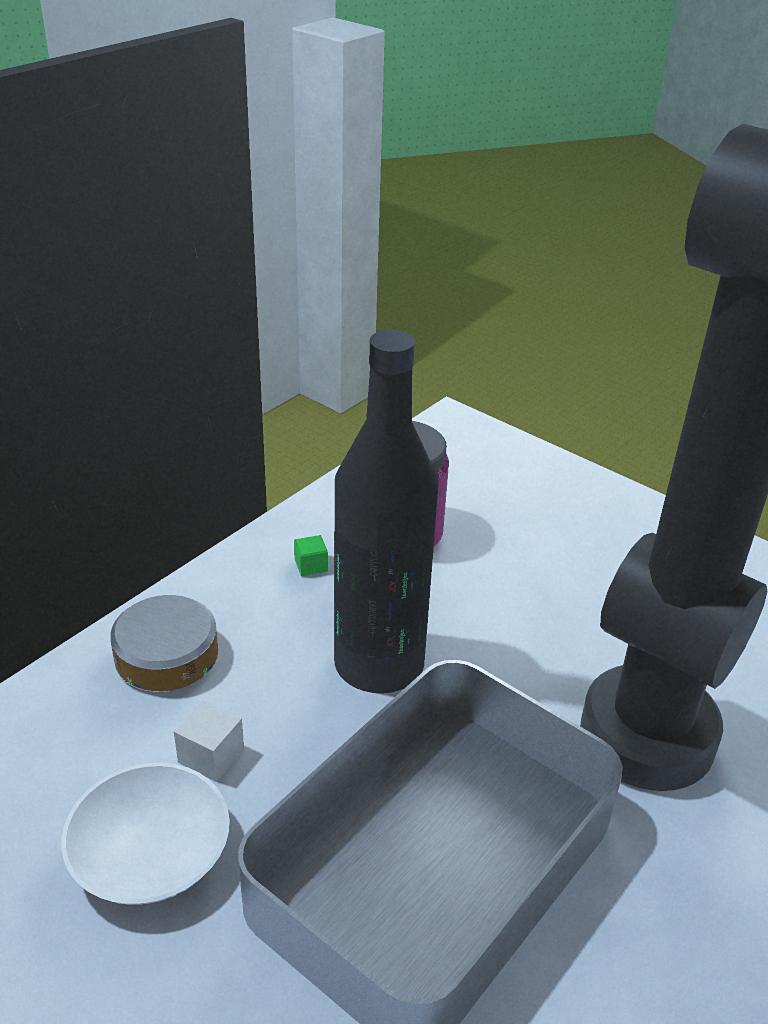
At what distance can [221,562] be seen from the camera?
97.3cm

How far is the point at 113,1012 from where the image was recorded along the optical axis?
0.64 m

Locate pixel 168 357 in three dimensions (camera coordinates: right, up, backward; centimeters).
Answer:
(-26.5, 19.0, -129.4)

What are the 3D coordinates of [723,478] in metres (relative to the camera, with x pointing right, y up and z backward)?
(0.204, 0.020, -0.633)

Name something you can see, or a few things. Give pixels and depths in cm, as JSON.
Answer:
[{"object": "cube", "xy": [311, 555], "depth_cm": 94.8}, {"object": "bowl", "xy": [145, 833], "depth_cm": 73.7}]

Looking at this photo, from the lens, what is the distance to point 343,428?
8.536 ft

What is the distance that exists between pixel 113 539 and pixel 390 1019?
864 millimetres

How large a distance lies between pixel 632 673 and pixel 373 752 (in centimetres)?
19.7

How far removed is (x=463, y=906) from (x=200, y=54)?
913 mm

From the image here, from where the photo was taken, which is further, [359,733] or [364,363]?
[364,363]

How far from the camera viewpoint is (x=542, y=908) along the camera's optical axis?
2.262 feet

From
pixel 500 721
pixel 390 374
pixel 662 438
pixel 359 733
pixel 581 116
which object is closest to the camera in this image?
pixel 390 374

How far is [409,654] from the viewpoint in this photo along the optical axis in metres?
0.83

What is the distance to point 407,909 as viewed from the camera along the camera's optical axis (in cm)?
69.8

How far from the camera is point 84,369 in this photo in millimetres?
1199

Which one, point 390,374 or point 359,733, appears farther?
point 359,733

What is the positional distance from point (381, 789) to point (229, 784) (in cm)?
11.2

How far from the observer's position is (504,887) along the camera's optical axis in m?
0.71
